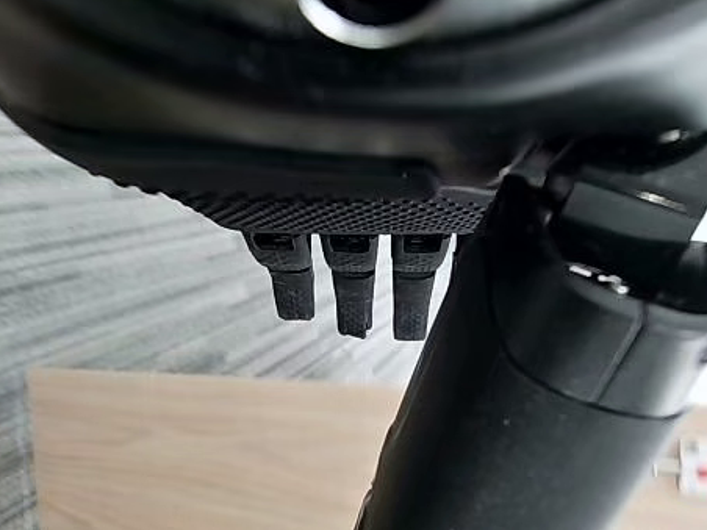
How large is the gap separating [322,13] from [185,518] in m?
0.590

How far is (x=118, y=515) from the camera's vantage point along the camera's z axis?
568 millimetres

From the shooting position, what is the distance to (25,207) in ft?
2.373

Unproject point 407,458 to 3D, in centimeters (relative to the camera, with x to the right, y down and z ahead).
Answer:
(0.7, 2.7, 6.3)

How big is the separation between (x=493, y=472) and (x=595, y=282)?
0.026 m

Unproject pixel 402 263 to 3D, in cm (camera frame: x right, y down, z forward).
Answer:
(1.6, 0.0, 15.0)

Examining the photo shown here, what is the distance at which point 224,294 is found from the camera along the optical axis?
101.5 centimetres

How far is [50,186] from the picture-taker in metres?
0.757

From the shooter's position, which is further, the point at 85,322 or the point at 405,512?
the point at 85,322

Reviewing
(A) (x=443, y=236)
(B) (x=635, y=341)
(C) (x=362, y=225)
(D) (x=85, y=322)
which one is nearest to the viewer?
(B) (x=635, y=341)

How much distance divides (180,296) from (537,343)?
3.089 feet

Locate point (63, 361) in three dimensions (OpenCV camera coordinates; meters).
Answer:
(-0.433, 0.149, 0.740)

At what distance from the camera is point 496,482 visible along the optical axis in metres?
0.056

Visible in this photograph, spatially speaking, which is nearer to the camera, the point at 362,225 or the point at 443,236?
the point at 362,225

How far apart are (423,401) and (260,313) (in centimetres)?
106.3

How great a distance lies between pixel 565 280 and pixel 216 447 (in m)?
0.516

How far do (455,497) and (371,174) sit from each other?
4.4 centimetres

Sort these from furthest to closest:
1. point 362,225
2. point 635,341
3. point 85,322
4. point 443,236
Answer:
point 85,322, point 443,236, point 362,225, point 635,341

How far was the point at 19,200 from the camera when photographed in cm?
71.9

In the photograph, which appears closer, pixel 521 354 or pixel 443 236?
pixel 521 354

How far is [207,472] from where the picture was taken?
503 millimetres

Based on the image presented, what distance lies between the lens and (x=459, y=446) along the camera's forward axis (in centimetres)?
5.7

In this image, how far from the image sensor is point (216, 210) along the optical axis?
0.089m
